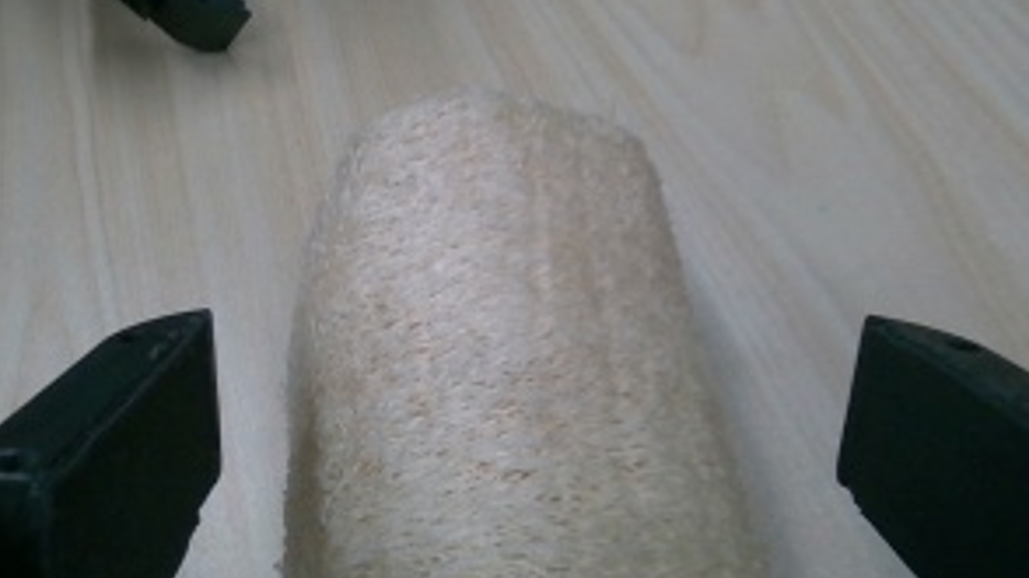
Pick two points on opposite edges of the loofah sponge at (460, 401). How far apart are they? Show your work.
Actual size ≈ 5.4 cm
Edge pixels: (292, 401), (705, 401)
Size in the image = 705 - 292 = 413 px
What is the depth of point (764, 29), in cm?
19.3
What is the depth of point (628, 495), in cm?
8.3
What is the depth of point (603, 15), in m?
0.201
